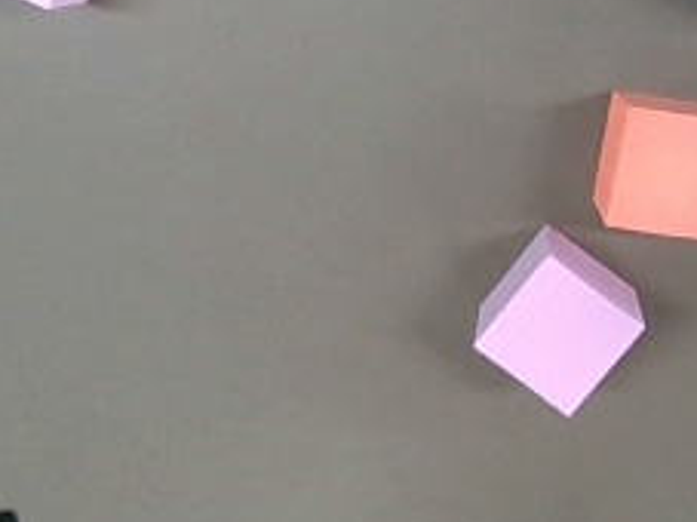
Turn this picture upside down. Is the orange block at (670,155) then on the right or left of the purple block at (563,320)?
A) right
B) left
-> B
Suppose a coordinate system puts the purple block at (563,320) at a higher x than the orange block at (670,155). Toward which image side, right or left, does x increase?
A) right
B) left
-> B
